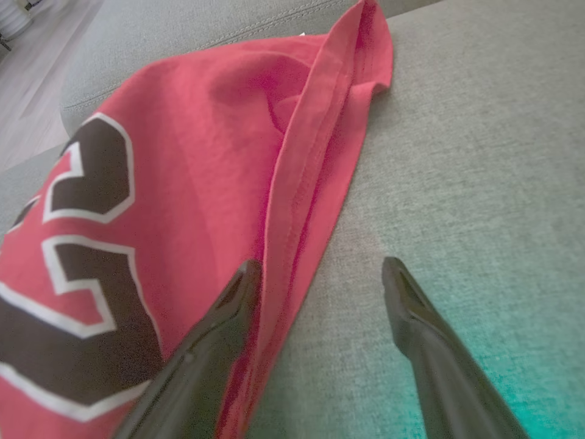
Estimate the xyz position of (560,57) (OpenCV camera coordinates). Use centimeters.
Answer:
(11.6, -7.1, 12.2)

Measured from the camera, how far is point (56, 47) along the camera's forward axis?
1.949 metres

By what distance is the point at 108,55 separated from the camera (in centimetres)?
42.9

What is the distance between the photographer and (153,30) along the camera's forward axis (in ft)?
1.357

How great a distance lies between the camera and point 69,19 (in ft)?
7.233

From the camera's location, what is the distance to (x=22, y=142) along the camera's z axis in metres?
1.355

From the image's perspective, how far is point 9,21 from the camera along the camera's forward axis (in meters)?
2.431

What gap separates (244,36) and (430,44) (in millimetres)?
274

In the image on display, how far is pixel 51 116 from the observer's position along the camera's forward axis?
1387 mm

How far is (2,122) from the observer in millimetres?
1611

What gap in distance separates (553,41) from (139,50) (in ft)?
1.450

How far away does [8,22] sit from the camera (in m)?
2.426

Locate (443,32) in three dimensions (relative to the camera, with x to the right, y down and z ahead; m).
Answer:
(0.083, -0.103, 0.164)

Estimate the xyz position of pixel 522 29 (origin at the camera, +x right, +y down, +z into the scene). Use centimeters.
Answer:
(11.3, -9.4, 14.2)

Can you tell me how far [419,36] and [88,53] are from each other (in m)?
0.483

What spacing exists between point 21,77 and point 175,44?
2.211 meters

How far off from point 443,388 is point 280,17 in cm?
40.6
